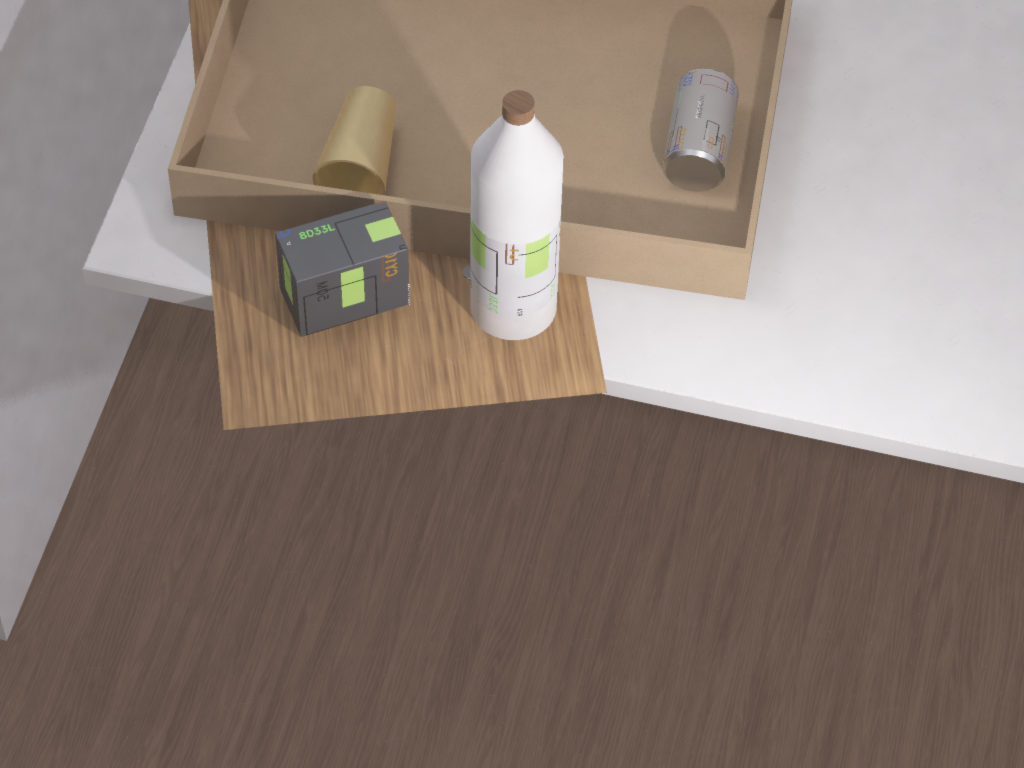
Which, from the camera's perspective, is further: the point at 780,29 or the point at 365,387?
the point at 780,29

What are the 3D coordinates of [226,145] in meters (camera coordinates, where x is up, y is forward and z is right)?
(0.253, 2.887, -0.303)

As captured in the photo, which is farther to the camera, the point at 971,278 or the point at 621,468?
the point at 621,468

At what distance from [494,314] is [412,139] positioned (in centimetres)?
27.5

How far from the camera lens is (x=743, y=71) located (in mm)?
2959

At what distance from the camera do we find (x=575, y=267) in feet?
9.14

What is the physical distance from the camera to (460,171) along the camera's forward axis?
2871 mm

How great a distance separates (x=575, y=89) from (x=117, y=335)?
99.8 cm

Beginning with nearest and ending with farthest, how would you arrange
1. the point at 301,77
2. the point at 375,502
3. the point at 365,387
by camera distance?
the point at 365,387, the point at 301,77, the point at 375,502

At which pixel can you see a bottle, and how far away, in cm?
(515, 222), 259.3 cm

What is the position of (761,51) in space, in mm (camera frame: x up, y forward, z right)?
(364, 2977, 273)

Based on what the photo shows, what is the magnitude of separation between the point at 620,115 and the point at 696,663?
864mm

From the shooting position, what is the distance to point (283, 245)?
8.846 feet

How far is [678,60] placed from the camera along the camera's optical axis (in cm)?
296.7

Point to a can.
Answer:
[700,130]

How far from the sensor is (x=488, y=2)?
301.3 cm

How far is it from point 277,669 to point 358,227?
3.048 ft

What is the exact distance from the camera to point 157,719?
3423mm

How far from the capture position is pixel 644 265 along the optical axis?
2763 millimetres
